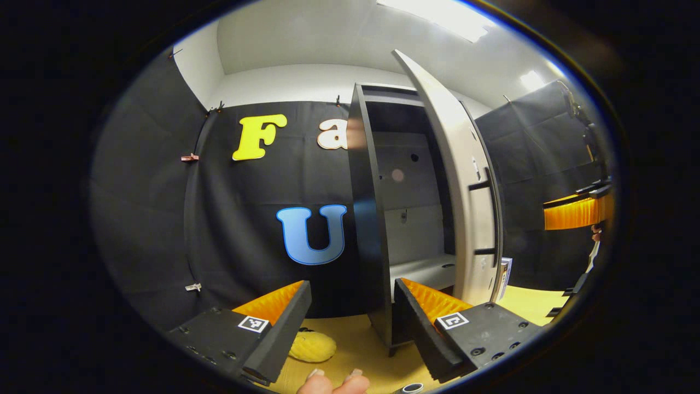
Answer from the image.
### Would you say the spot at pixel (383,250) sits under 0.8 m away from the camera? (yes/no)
Yes.

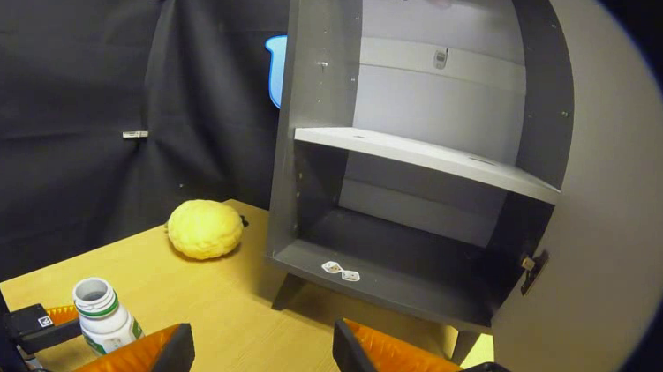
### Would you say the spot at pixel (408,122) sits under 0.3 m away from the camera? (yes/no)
No.

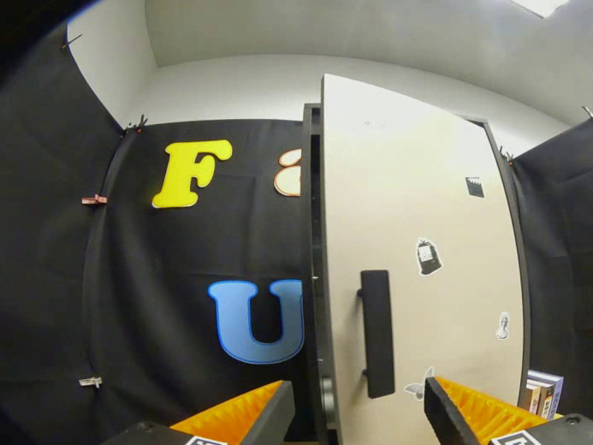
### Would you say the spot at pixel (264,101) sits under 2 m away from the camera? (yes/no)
Yes.

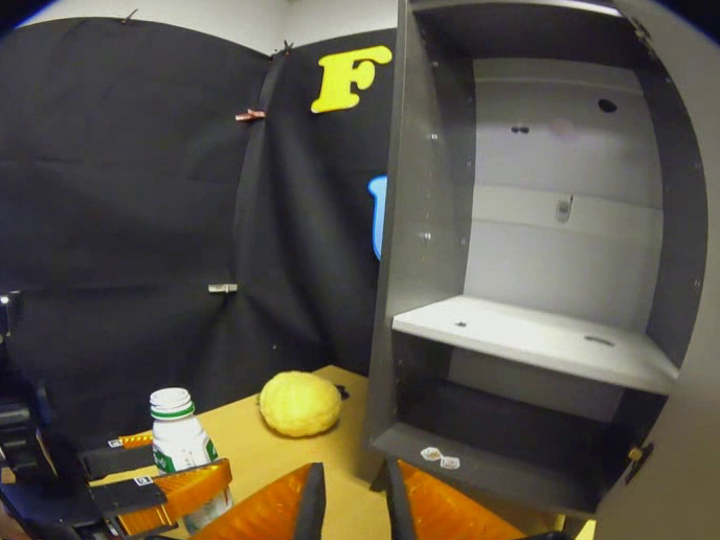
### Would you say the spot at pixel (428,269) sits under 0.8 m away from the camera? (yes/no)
Yes.

